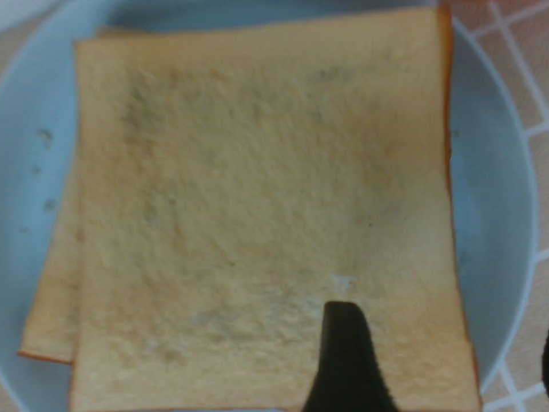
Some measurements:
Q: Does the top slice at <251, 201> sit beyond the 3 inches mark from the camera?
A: Yep.
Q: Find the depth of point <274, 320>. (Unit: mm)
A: 148
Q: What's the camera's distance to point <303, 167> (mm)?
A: 155
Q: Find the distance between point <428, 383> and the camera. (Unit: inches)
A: 5.6
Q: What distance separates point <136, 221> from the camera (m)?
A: 0.156
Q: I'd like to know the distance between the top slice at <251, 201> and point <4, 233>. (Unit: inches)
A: 3.5
